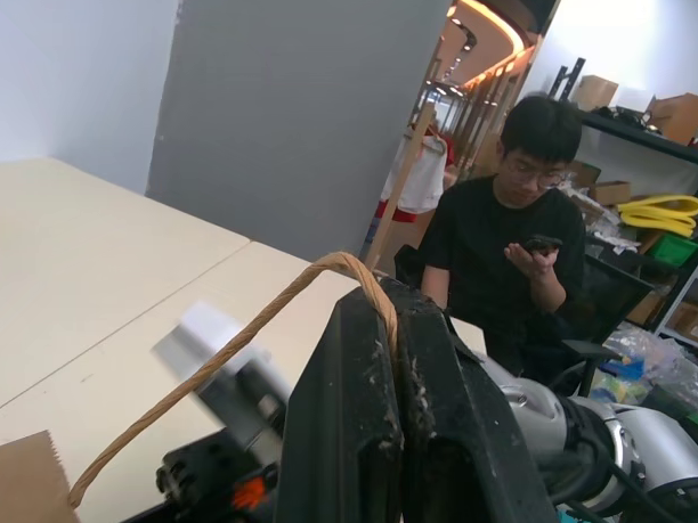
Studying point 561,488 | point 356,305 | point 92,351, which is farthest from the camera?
point 92,351

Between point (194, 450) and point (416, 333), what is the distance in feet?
0.421

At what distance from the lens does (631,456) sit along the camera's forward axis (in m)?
0.273

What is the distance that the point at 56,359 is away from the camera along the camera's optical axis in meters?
0.342

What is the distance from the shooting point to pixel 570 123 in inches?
35.25

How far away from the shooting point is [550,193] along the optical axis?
40.80 inches

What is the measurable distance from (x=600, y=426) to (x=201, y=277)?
16.96 inches

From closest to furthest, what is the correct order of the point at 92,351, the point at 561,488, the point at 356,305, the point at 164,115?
the point at 356,305 → the point at 561,488 → the point at 92,351 → the point at 164,115

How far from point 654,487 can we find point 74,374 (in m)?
0.397

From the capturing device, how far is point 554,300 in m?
1.023

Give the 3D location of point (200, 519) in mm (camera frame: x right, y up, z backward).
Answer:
(-51, -89, -153)

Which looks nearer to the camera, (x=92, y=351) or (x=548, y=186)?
(x=92, y=351)

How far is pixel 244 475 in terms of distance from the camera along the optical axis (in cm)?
16.1

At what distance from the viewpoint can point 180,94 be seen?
2.941 ft

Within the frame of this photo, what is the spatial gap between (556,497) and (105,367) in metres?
0.329

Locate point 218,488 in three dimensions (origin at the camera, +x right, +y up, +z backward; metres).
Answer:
(-0.046, -0.080, -0.156)

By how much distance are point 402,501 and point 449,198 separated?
1.120 m

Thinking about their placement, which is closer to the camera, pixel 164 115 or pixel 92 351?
pixel 92 351

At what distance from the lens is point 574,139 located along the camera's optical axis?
0.899 meters

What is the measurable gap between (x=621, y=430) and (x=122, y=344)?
38.2cm

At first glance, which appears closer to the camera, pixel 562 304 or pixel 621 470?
pixel 621 470

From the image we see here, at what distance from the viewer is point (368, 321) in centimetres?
7.3

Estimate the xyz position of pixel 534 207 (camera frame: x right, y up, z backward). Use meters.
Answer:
(0.421, 0.122, -1.028)
